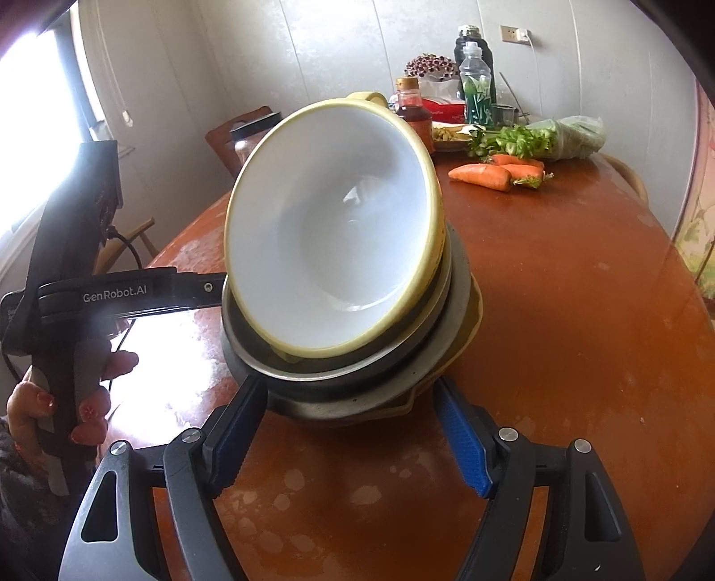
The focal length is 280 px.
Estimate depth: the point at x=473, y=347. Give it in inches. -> 7.0 inches
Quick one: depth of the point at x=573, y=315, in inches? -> 6.6 inches
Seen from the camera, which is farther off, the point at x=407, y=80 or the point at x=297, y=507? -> the point at x=407, y=80
